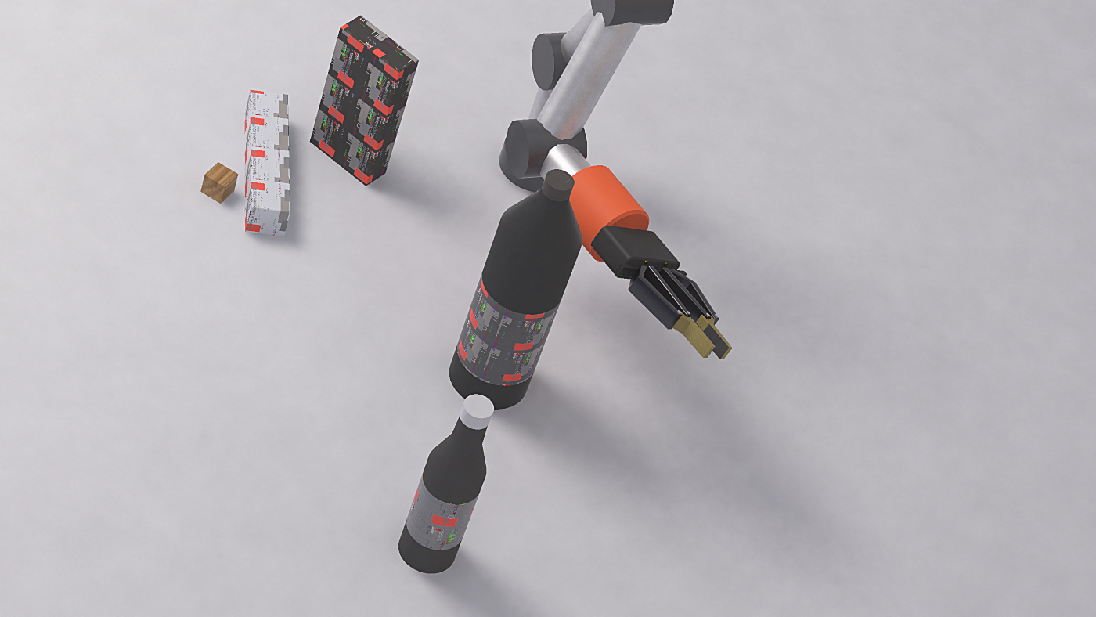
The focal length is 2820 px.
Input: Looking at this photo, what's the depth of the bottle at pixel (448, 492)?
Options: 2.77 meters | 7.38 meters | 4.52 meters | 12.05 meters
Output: 2.77 meters
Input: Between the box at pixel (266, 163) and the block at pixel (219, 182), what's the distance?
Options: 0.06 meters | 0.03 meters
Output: 0.06 meters
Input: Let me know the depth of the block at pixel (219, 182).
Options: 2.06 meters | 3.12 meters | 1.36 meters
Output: 3.12 meters
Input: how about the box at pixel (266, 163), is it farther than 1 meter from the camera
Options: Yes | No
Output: Yes
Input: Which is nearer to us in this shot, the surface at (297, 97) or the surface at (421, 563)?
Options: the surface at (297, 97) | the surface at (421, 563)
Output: the surface at (421, 563)
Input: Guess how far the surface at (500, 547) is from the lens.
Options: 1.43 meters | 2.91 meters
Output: 2.91 meters
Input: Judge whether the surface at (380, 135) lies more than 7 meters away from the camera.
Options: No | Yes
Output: No
